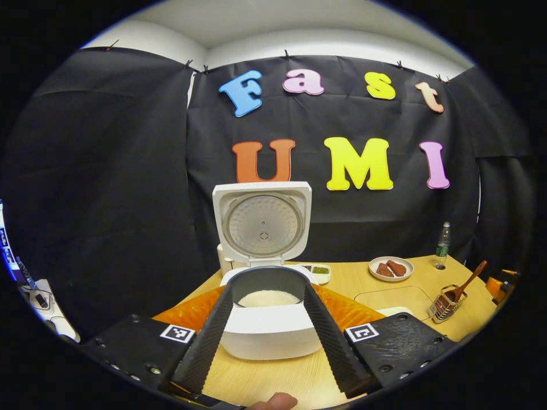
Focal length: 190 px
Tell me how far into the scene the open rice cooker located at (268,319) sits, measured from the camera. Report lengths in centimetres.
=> About 21.3 centimetres from the camera.
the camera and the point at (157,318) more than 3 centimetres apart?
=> yes
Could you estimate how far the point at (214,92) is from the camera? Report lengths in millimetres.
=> Its depth is about 829 millimetres.
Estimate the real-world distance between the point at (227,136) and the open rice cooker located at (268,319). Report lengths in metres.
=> Roughly 0.905 metres.
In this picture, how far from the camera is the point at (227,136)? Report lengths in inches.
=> It's about 33.9 inches away.
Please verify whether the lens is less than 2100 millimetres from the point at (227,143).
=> yes
